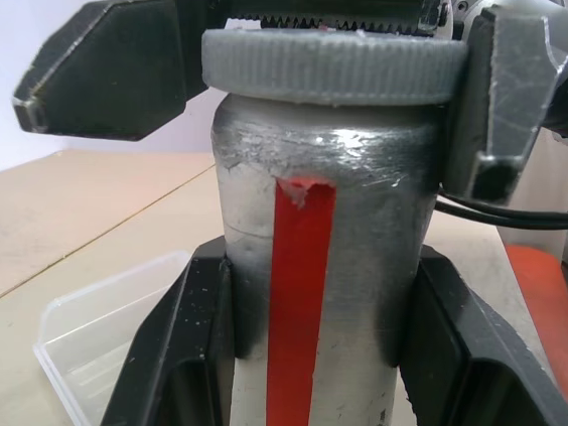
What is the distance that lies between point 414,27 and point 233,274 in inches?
2.63

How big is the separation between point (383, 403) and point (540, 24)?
7.8 centimetres

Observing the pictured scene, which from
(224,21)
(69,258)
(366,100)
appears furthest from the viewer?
(69,258)

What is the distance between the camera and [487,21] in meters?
0.061

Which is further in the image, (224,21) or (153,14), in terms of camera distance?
(224,21)

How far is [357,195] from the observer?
62 millimetres

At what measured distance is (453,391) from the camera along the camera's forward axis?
0.063 metres

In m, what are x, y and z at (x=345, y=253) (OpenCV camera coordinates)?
(0.010, 0.007, 0.065)

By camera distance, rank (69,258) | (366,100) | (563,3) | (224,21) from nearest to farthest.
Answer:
1. (366,100)
2. (224,21)
3. (563,3)
4. (69,258)

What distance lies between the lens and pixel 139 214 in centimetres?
46.1

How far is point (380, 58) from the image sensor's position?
0.185 ft

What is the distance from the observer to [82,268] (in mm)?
350

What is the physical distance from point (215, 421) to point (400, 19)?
0.090 m

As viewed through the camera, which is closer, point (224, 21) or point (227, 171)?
point (227, 171)

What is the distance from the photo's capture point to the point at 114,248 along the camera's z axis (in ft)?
1.254

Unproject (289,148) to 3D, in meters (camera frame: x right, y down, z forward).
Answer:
(0.001, -0.010, 0.062)

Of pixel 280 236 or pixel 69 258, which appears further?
pixel 69 258

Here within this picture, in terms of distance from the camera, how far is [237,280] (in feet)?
0.253

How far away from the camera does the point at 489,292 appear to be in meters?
0.274

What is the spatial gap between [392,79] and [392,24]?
0.137ft

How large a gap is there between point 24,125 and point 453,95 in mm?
69

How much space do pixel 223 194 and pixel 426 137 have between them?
0.037 metres

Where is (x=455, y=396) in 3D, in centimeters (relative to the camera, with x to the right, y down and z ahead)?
(2.8, 2.9, 6.3)
